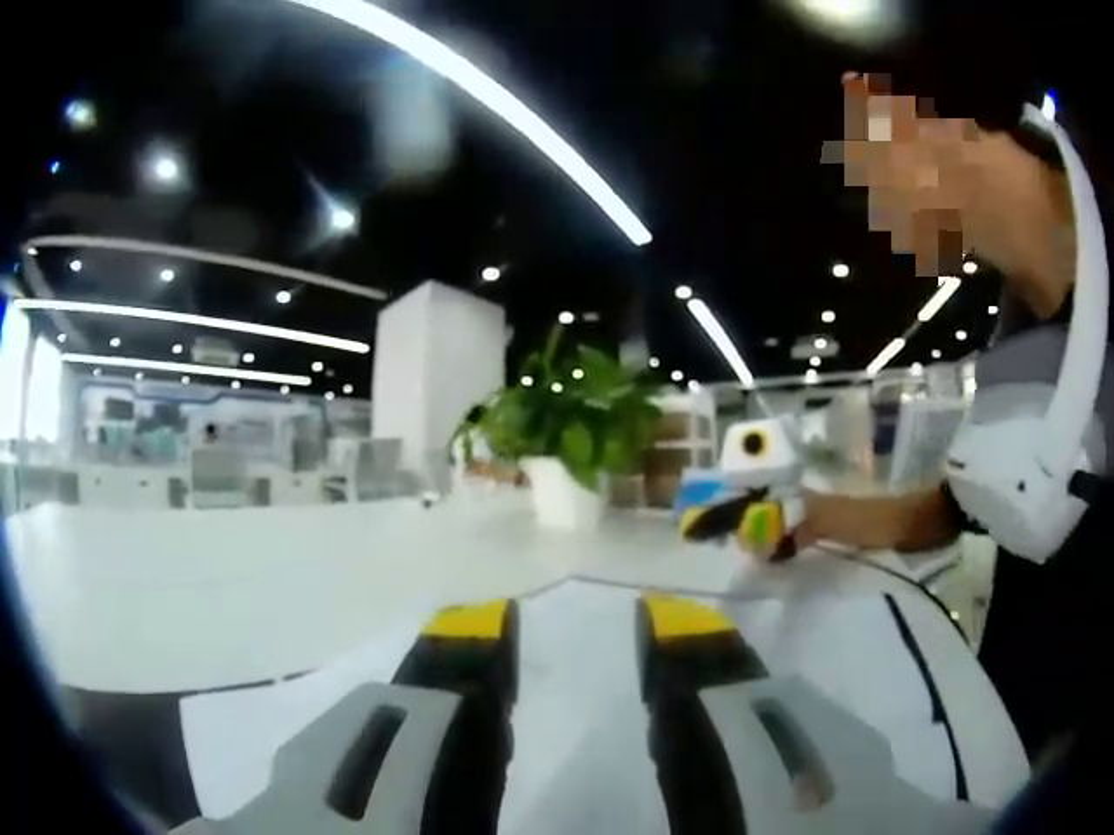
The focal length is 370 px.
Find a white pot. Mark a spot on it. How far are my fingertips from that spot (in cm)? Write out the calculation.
Where the fingertips would meet: pixel (561, 571), depth ≈ 12.4 cm
White pot: pixel (566, 505), depth ≈ 64.7 cm
Ahead = object depth − fingertip depth = 64.7 − 12.4 = 52.3 cm
Right of the fingertips ≈ -0.2 cm
Down from the fingertips ≈ 8.6 cm
Distance = √(ahead² + right² + down²) = √(52.3² + (-0.2)² + 8.6²) = 53.0 cm
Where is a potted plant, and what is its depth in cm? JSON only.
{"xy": [578, 416], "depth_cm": 58.4}
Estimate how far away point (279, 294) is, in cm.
301.0
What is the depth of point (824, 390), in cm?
463.4
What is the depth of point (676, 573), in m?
0.373
